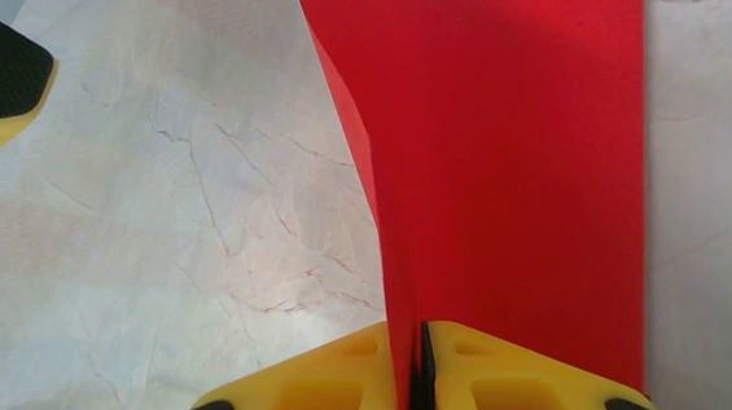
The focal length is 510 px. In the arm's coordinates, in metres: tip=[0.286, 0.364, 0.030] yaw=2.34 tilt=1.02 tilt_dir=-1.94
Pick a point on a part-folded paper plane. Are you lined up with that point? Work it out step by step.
Part-folded paper plane: at (520, 140)
Spot straight below the gripper: (465, 350)
Gap right in the picture ≈ 0.020 m
Gap up in the picture ≈ 0.041 m
Picture right, in the arm's axes = (cos(yaw), sin(yaw)) = (cos(2.34), sin(2.34)) = (-0.696, 0.718)
Picture up, in the arm's axes = (-sin(yaw), cos(yaw)) = (-0.718, -0.696)
Move = gap right × picture right + gap up × picture up = 0.020 × (-0.696, 0.718) + 0.041 × (-0.718, -0.696) = (-0.043, -0.014) m
New position = tip + move = (0.286, 0.364) + (-0.043, -0.014) = (0.243, 0.350) m
Distance to move = √((-0.043)² + (-0.014)²) = 0.045 m
Lined up (within 0.02 m)? 0.045 ≥ 0.02, so no
